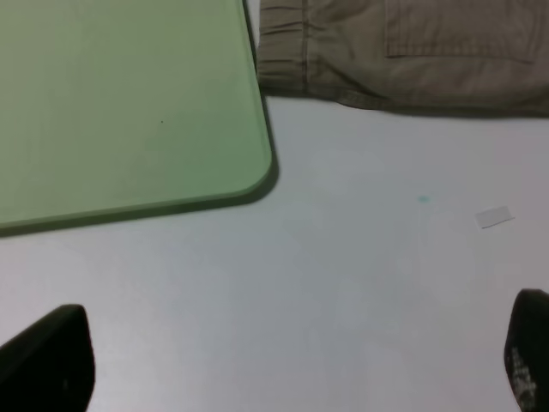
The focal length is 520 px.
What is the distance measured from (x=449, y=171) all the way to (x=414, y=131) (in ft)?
0.15

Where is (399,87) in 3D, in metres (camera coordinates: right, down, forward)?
(0.099, -0.099, 0.427)

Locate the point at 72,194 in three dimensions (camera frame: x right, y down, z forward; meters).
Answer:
(-0.155, -0.011, 0.394)

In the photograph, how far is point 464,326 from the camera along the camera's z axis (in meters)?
0.35

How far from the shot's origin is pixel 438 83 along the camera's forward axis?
0.44 metres

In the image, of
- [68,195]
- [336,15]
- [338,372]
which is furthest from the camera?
[336,15]

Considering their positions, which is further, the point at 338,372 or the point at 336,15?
the point at 336,15

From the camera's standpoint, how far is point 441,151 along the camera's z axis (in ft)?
1.39

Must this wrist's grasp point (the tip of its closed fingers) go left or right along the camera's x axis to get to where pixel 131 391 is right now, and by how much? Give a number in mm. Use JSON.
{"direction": "left", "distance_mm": 95}

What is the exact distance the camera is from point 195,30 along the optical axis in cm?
48.6

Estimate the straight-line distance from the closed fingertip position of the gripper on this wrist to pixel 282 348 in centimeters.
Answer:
22.8

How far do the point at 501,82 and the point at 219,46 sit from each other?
247 millimetres

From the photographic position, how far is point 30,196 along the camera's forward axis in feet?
1.29

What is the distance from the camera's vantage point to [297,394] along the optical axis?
0.33m

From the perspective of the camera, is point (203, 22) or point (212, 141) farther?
point (203, 22)

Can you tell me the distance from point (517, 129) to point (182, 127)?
0.28 metres

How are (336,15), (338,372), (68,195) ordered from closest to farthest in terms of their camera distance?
1. (338,372)
2. (68,195)
3. (336,15)

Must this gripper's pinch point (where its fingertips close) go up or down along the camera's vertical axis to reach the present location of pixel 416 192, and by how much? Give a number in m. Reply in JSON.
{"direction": "up", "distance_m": 0.043}

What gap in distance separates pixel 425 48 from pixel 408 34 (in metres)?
0.02

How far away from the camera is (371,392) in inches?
12.99

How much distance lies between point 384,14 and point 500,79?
0.12m

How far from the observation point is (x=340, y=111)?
44.4 cm

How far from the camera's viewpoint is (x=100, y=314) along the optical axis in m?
0.35

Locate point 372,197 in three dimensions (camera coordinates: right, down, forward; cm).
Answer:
(7.3, -0.9, 40.1)

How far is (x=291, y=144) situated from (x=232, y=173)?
0.187 feet

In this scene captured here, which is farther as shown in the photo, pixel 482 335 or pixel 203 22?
pixel 203 22

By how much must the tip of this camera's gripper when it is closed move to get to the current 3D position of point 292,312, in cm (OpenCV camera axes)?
(0.6, 4.0, 23.2)
